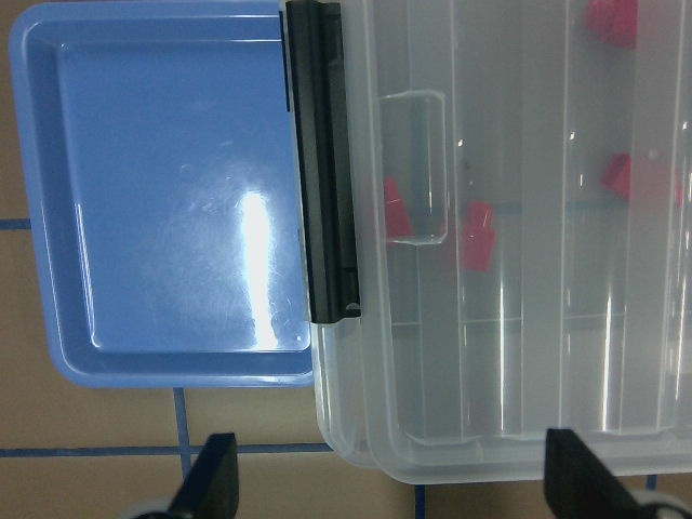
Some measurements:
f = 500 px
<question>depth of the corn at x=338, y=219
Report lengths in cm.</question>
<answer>I can't tell, because I don't see any corn.</answer>
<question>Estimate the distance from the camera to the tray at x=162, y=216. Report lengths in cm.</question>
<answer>45.5cm</answer>
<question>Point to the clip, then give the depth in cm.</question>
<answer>x=324, y=162, 27.1cm</answer>
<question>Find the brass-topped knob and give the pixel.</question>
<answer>I can't find the brass-topped knob in this picture.</answer>
